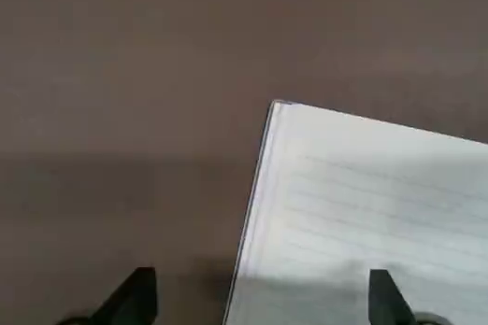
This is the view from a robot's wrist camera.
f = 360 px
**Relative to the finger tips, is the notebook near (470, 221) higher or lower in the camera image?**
Higher

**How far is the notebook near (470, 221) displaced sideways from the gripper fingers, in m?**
Right by 0.092 meters

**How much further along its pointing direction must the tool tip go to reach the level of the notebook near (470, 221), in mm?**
11 millimeters

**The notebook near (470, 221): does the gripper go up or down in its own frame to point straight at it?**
Up

